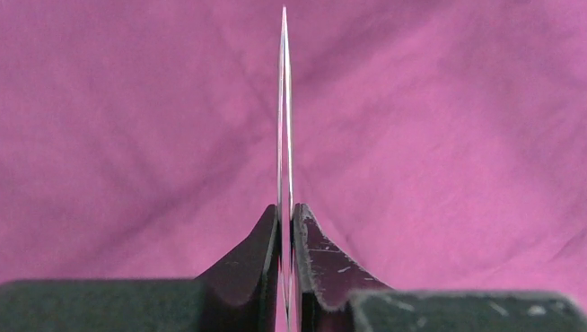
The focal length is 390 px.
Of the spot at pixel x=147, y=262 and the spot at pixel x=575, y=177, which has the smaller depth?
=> the spot at pixel x=147, y=262
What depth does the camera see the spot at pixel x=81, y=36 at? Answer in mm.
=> 200 millimetres
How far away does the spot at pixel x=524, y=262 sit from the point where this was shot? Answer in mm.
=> 293 millimetres
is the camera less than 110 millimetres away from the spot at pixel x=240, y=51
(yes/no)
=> no
